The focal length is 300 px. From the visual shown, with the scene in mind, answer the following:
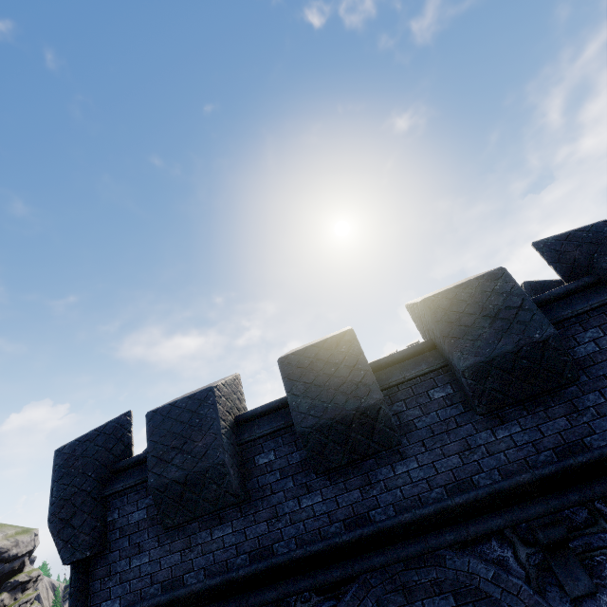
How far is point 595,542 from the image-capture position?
387 cm

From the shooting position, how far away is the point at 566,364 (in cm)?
404

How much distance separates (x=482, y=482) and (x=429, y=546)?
1.10 metres

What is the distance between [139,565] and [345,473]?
11.9 feet

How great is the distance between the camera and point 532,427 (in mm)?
4145

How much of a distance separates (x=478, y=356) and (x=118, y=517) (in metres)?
6.44

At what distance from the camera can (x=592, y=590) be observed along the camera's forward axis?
11.8ft

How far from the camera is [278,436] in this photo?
5.03 metres

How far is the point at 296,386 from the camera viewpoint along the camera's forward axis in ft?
15.6

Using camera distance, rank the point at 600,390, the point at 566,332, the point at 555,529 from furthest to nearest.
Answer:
the point at 566,332
the point at 600,390
the point at 555,529

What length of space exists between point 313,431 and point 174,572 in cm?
309

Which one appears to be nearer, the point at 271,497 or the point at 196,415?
the point at 271,497

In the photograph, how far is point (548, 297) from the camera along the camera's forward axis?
4762 mm

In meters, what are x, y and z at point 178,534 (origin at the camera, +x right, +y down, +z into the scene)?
(-1.99, 3.69, 4.84)

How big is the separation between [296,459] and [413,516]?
1798 millimetres

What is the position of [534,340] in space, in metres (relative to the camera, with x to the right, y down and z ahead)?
(3.14, 0.50, 4.12)

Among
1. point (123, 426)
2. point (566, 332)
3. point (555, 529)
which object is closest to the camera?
point (555, 529)

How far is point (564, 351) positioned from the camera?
4.06 metres

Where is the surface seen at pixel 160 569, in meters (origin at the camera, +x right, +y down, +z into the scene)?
(-2.22, 4.13, 4.71)

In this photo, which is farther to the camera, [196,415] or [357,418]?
[196,415]

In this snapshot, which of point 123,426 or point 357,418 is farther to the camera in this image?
point 123,426

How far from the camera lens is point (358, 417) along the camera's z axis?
14.3 ft

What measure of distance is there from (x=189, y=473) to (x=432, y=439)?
3.70 m
